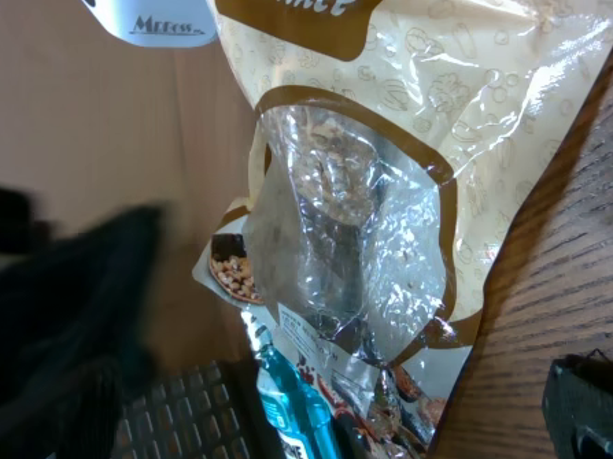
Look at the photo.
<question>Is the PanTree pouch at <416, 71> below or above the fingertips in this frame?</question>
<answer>above</answer>
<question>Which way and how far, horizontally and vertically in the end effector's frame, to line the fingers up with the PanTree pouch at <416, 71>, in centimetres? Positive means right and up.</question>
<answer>1.7, 6.0</answer>
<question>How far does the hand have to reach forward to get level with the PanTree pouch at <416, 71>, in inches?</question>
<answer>1.0</answer>
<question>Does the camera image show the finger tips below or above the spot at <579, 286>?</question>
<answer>below</answer>
